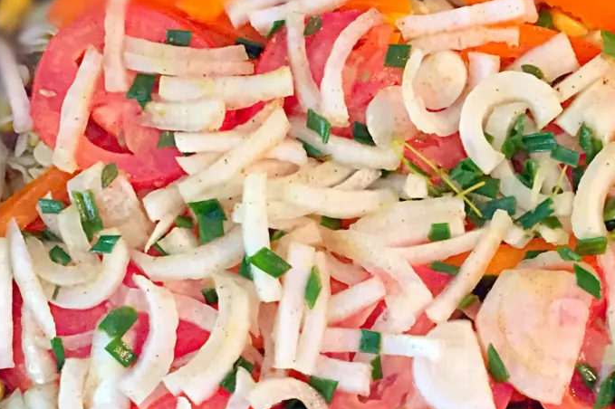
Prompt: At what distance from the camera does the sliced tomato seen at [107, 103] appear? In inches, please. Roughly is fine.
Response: It's about 15 in away.

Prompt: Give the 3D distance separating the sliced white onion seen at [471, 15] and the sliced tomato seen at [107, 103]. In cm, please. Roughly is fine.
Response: My estimate is 12 cm.

